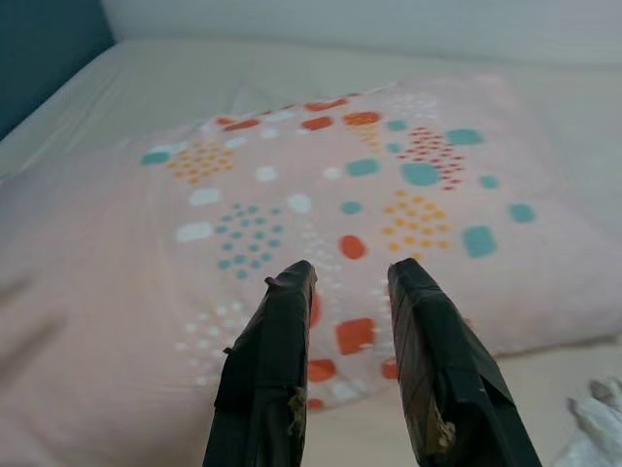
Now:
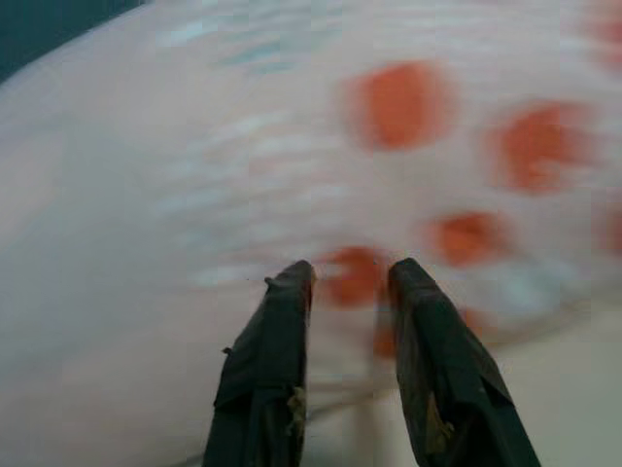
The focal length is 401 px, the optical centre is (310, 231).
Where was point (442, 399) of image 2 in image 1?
on the gripper
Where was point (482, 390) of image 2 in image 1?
on the gripper
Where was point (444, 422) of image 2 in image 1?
on the gripper
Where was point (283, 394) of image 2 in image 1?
on the gripper
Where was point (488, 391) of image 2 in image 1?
on the gripper
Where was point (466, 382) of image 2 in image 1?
on the gripper
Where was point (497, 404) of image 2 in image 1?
on the gripper
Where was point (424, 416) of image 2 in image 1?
on the gripper
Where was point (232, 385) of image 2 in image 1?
on the gripper
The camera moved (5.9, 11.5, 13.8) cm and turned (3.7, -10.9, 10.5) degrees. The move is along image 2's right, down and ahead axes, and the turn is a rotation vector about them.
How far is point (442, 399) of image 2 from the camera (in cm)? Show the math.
Same point in image 1: it moves with the camera, so can't triangulate
Depth by eye ≈ 6.6 cm
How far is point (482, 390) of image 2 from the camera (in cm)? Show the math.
Same point in image 1: it moves with the camera, so can't triangulate
Depth by eye ≈ 6.5 cm
